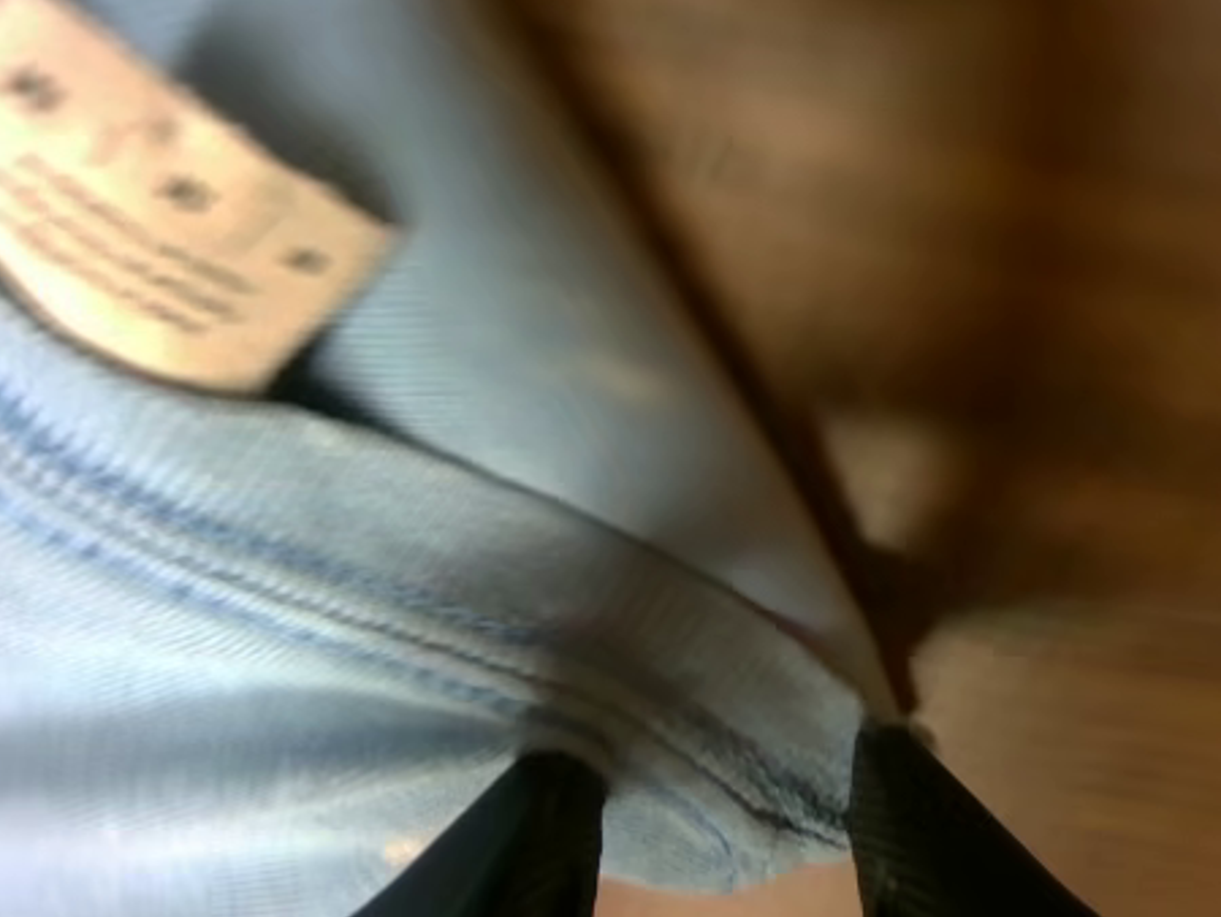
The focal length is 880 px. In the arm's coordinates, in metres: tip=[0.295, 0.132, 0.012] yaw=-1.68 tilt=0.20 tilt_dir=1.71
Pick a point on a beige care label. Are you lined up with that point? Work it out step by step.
Beige care label: at (175, 248)
Going straight down, the gripper lands at: (740, 703)
Gap right in the picture ~ -0.056 m
Gap up in the picture ~ 0.053 m
Picture right, in the arm's axes = (cos(yaw), sin(yaw)) = (cos(-1.68), sin(-1.68)) = (-0.109, -0.994)
Picture up, in the arm's axes = (-sin(yaw), cos(yaw)) = (0.994, -0.109)
Move = gap right * picture right + gap up * picture up = -0.056 * (-0.109, -0.994) + 0.053 * (0.994, -0.109) = (0.059, 0.050) m
New position = tip + move = (0.295, 0.132) + (0.059, 0.050) = (0.354, 0.182) m
Length of the move = sqrt(0.059**2 + 0.050**2) = 0.077 m
Lined up (within 0.02 m)? 0.077 >= 0.02, so no
